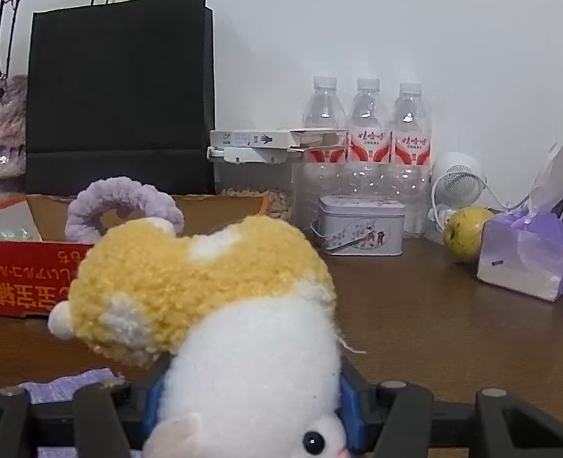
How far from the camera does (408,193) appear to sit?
0.65 meters

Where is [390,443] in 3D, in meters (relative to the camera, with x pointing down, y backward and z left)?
(0.036, -0.072, -0.019)

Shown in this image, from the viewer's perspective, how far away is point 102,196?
1.179 feet

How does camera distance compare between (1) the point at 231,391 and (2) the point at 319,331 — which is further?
(2) the point at 319,331

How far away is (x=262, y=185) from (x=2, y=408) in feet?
1.74

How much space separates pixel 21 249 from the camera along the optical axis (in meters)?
0.33

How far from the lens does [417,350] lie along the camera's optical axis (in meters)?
0.33

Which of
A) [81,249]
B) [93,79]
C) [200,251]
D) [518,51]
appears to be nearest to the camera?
[200,251]

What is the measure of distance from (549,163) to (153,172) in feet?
1.53

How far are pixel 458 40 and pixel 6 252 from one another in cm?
67.0

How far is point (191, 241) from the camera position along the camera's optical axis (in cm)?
15.7

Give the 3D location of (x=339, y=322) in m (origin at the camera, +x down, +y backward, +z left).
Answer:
(0.078, -0.382, -0.050)

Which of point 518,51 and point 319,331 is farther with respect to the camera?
point 518,51

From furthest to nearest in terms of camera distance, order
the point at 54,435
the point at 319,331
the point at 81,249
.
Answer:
1. the point at 81,249
2. the point at 319,331
3. the point at 54,435

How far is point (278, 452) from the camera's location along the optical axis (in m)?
0.09

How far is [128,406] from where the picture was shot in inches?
3.74

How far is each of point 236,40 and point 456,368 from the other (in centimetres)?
54.4

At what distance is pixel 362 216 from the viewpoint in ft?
1.86

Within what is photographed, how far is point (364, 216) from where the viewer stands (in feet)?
1.86

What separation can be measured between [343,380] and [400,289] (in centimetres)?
35.9

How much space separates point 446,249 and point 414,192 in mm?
97

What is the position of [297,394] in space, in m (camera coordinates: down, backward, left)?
(0.039, -0.104, -0.004)

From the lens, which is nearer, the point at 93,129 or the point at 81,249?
the point at 81,249
